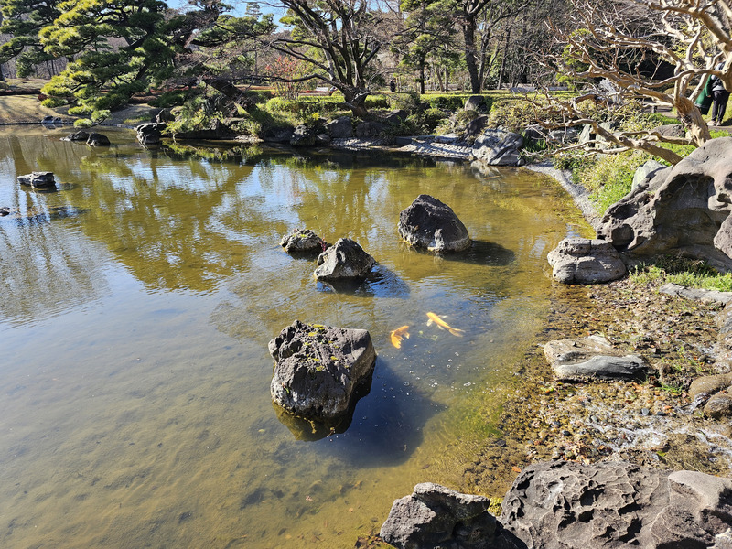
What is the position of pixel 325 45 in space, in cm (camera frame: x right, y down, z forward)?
(-216, -1217, 2412)

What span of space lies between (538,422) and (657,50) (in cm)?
776

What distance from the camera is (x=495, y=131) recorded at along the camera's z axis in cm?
2033

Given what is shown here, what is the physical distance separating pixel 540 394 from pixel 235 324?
14.6ft

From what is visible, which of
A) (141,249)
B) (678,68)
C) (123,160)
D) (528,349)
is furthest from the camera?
(123,160)

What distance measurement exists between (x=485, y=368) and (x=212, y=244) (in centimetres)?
707

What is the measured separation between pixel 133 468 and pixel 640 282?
25.0 feet

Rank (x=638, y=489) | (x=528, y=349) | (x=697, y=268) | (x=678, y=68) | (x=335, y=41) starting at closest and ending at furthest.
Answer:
1. (x=638, y=489)
2. (x=528, y=349)
3. (x=697, y=268)
4. (x=678, y=68)
5. (x=335, y=41)

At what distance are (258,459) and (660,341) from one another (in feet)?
16.9

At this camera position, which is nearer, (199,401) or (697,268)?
(199,401)

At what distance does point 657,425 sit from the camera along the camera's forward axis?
4.60m

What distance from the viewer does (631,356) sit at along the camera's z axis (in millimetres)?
5492

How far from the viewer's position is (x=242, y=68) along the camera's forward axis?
25.5 m

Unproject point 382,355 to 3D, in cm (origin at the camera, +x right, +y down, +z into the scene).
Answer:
(22, 111, 621)

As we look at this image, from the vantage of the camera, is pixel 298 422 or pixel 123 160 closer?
pixel 298 422

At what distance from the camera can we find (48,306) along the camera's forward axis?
25.4ft

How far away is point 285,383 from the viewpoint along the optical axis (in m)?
5.15

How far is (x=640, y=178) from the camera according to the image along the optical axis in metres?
9.29

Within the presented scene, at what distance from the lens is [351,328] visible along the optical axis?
691 cm

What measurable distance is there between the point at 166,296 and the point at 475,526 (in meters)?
6.65

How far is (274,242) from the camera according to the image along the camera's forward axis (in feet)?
34.2

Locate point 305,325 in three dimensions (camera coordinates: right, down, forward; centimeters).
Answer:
(-79, 66, 590)

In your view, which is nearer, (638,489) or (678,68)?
(638,489)
